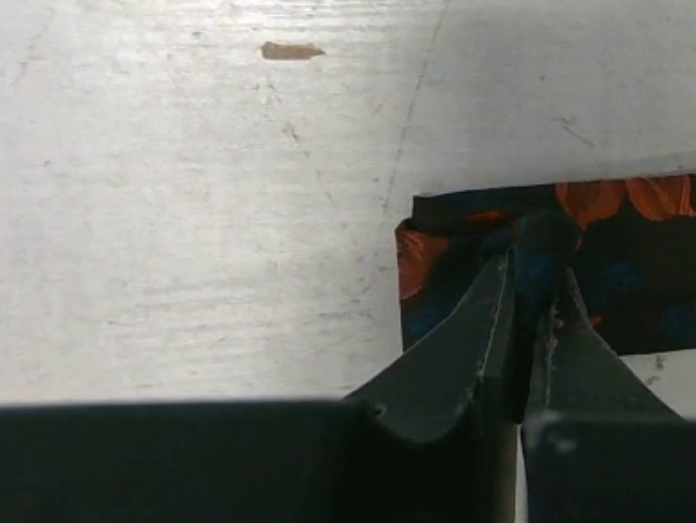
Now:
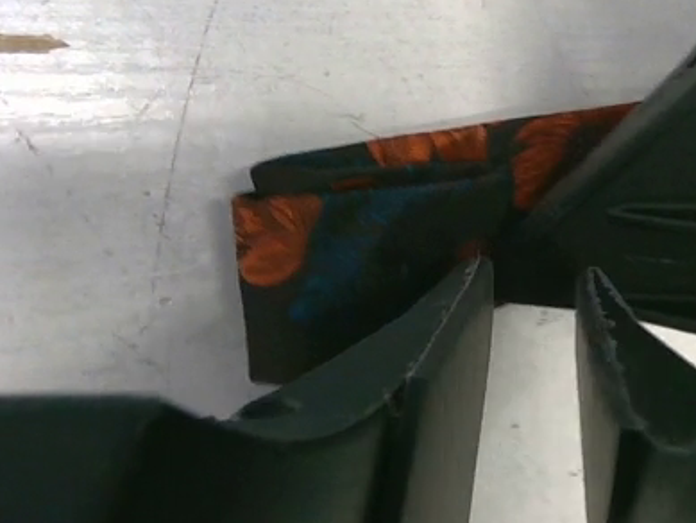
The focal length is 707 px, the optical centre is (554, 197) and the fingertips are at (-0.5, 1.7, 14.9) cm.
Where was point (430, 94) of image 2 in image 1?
[650, 99]
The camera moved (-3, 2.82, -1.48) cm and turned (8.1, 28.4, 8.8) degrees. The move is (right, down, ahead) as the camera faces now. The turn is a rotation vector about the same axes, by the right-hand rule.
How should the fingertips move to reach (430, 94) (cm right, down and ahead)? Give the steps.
In image 1: (650, 99)
Lens distortion: small
Corrected for the turn = (650, 99) rotated by (-8.1, -28.4, -8.8) degrees = (280, 213)
Disparity in x = 280 − 430 = -150 px
Pixels from centre = 280 − 554 = -274 px
Depth = (focal length × move right − pixels from centre × move ahead) / disparity = (707 × (-3) − (-274) × (-1.48)) / (-150) = (-2121 − 405.52) / (-150) = -2526.52 / (-150) = 16.8 cm
Right of the camera = (x − centre x) × depth / focal length = (430 − 554) × 16.8 / 707 = -2.9 cm
Down from the camera = (y − centre y) × depth / focal length = (94 − 197) × 16.8 / 707 = -2.4 cm
Offset = (right, down, depth) − fingertips = (-2.9, -2.4, 16.8) − (-0.5, 1.7, 14.9) = (-2.4, -4.1, 1.9) cm
Is that point where the fingertips would close? no
